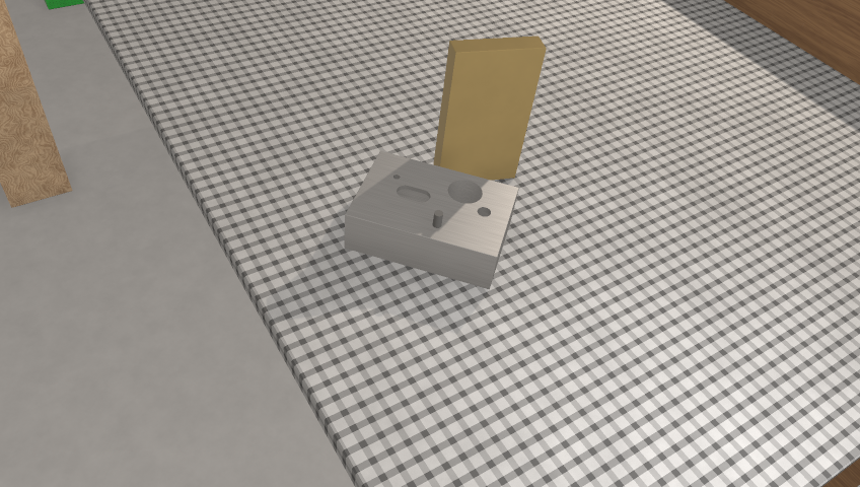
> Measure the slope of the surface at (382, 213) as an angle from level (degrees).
0 deg
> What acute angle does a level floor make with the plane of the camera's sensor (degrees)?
44 deg
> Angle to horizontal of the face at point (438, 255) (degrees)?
90 deg
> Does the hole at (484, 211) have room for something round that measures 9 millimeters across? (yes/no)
yes
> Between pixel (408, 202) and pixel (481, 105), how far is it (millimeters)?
158 millimeters
